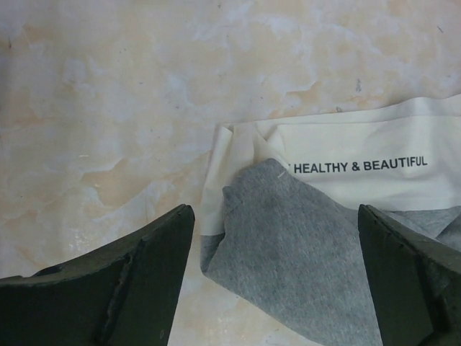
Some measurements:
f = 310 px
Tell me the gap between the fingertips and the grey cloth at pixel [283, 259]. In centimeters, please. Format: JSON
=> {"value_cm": 6.5}
